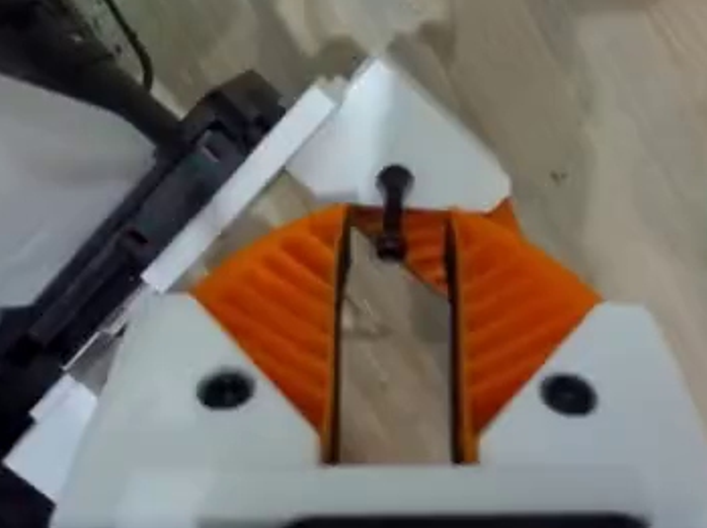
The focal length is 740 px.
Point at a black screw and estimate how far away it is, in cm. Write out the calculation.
Location: (396, 177)
Endpoints: (392, 259), (395, 164)
Span in the image = √((395 - 392)² + (259 - 164)²) = 95 px
Actual span ≈ 2.6 cm
Depth = focal length × actual span / span in the image = 740 × 2.6 / 95 = 20.3 cm
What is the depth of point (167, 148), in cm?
19.2
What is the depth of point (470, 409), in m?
0.113
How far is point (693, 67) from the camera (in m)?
0.351
